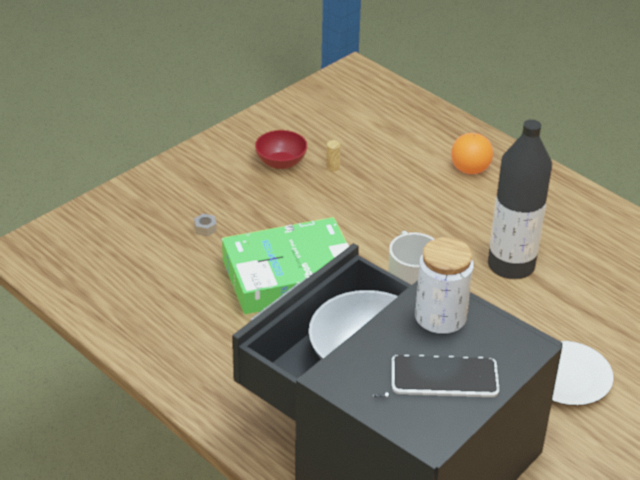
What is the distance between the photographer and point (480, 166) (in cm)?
257.3

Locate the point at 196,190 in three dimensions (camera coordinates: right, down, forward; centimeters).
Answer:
(-24.0, -9.6, 255.6)

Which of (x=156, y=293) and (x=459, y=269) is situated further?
(x=156, y=293)

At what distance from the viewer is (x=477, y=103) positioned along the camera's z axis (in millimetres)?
4341

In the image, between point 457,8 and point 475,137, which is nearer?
point 475,137

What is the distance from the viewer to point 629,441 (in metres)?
2.085

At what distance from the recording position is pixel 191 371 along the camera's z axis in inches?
85.97

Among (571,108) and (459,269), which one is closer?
(459,269)

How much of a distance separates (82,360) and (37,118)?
3.682 ft

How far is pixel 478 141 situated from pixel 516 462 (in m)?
0.791

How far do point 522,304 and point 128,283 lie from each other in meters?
0.702

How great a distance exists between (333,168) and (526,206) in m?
0.480

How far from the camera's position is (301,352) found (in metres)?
2.045

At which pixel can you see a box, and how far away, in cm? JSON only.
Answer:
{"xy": [278, 259], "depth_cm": 232.5}

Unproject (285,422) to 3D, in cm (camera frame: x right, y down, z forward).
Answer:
(-5.5, 29.2, 210.2)

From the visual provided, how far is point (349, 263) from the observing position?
208.9 centimetres

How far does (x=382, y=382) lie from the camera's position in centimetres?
184.9

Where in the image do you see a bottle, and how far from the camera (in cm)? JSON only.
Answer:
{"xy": [520, 205], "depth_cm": 226.4}

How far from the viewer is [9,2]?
15.690 feet
